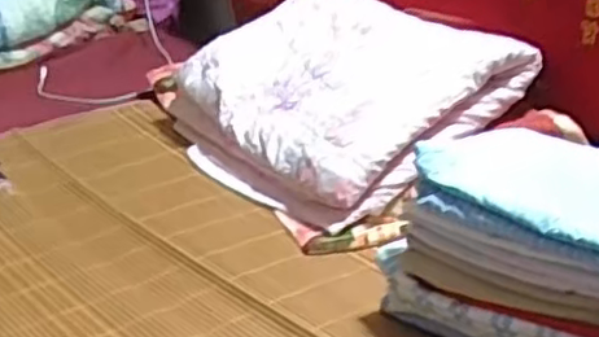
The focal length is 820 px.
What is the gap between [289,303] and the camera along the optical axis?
83.9 centimetres

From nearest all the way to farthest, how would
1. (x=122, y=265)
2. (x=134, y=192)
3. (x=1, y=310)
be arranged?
(x=1, y=310), (x=122, y=265), (x=134, y=192)

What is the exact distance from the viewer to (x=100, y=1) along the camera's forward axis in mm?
1650

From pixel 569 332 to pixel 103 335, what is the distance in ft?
1.439

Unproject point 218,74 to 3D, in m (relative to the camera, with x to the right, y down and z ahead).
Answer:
(-0.119, -0.138, 1.213)

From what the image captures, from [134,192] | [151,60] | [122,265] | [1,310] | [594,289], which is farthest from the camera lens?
[151,60]

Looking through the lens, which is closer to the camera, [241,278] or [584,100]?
[241,278]

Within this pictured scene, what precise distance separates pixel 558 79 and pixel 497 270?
50.8 centimetres

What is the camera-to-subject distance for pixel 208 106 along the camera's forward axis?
1.200m

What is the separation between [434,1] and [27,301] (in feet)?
2.489

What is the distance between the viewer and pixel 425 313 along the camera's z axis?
2.584 feet

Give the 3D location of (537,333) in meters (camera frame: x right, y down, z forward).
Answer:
(0.207, 0.144, 0.706)

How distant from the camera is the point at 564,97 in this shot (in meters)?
1.154

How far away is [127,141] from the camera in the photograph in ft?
4.029

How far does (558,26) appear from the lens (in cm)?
113.1

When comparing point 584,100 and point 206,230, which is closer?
point 206,230

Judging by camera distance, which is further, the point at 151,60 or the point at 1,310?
the point at 151,60

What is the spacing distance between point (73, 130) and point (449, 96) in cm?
57.3

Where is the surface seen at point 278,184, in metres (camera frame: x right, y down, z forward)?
(-0.029, 0.022, 1.103)

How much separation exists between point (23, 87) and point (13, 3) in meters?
0.175

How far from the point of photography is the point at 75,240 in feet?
3.201

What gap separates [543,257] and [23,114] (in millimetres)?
968

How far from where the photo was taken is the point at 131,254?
3.091ft
